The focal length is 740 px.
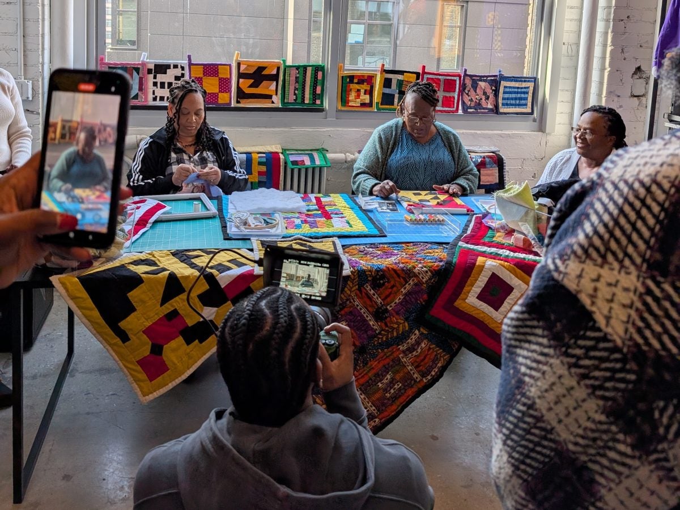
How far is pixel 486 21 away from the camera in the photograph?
17.3 ft

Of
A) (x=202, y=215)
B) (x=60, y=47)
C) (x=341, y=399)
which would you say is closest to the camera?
(x=341, y=399)

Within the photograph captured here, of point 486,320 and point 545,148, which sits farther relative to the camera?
point 545,148

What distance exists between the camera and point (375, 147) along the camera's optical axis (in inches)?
166

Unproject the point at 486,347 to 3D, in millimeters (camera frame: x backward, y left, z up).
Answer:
(-2645, -522, -330)

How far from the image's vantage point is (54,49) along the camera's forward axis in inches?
172

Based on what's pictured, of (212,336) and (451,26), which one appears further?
(451,26)

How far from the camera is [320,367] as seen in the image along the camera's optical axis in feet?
4.46

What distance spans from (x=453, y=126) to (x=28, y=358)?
10.7 ft

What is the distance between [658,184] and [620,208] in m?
0.04

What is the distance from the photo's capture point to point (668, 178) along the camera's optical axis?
742mm

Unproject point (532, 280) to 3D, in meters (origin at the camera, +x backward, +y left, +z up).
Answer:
(-0.88, -0.23, -0.03)

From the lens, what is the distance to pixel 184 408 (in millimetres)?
3068

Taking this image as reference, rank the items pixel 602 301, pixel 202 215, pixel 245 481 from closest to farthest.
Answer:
1. pixel 602 301
2. pixel 245 481
3. pixel 202 215

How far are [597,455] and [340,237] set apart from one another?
2.10 m

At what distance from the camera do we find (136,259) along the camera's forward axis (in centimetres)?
251

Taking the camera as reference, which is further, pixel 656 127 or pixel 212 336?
pixel 656 127

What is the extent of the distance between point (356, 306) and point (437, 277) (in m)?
0.30

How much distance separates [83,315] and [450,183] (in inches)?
90.3

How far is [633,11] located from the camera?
486cm

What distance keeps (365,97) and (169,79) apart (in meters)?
1.33

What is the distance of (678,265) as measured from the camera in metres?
0.74

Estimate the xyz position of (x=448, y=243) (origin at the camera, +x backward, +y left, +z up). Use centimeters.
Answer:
(-284, -42, 4)
